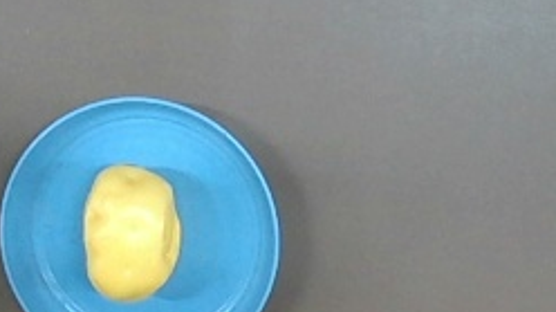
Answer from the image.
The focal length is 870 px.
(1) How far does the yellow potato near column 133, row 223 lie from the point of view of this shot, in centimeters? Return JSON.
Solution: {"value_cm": 56.2}
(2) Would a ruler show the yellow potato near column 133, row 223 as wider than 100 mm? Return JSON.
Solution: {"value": false}
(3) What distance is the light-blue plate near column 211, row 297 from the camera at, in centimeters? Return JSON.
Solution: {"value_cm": 62.0}
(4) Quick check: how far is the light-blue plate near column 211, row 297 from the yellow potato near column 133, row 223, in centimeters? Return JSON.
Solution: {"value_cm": 9.1}
